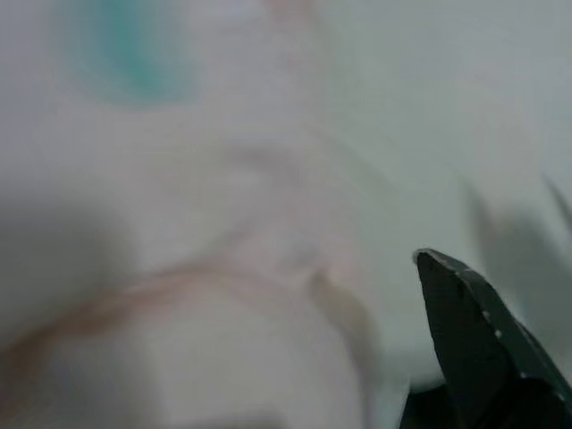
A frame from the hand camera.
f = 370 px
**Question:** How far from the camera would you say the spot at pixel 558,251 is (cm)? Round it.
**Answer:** 32 centimeters.

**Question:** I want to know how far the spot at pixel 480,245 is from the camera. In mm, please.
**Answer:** 291 millimeters.

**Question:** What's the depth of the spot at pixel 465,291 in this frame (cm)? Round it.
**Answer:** 8 centimeters.

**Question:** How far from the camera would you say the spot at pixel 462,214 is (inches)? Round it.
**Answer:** 12 inches.

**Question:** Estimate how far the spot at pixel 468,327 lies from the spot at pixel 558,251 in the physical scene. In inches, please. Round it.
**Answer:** 12 inches.

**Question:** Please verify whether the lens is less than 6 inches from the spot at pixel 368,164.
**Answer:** No.

